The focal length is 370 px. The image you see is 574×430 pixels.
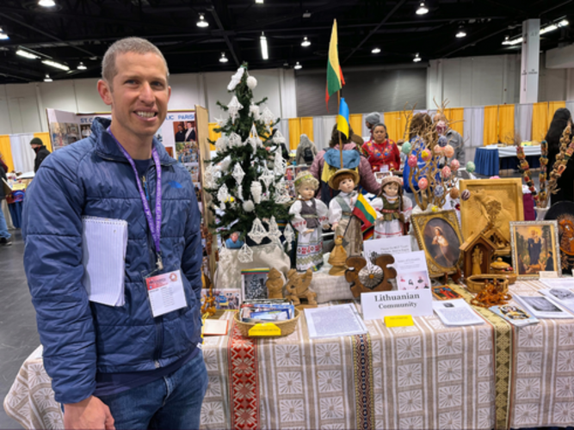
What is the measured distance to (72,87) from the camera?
48.5ft

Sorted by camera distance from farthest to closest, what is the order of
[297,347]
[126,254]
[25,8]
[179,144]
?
[25,8] → [179,144] → [297,347] → [126,254]

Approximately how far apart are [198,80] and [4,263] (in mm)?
11207

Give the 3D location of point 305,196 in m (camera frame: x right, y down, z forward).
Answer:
(0.11, -0.11, 2.26)

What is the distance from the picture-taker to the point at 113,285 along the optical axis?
35.8 inches

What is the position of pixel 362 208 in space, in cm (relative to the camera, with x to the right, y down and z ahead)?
(43, -4, 215)

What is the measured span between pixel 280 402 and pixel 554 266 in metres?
1.75

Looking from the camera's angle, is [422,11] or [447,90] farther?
[447,90]

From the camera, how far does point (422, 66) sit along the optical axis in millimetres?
15119

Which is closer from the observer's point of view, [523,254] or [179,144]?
[523,254]

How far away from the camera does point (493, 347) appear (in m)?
1.72

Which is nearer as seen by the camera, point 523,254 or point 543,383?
point 543,383

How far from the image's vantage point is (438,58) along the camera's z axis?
14.9 meters

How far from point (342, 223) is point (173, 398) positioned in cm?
143

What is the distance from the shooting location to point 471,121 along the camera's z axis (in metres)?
12.0

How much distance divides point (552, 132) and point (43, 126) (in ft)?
56.1

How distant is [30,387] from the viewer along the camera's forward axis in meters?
1.55

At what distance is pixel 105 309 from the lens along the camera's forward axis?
3.01 ft

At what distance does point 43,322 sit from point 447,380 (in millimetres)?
1647

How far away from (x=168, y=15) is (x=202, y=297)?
33.0 ft

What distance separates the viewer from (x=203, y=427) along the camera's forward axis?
169cm

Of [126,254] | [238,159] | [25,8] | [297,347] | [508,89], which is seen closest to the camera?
[126,254]

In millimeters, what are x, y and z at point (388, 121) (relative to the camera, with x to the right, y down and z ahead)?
(3331, -3063, 12293)
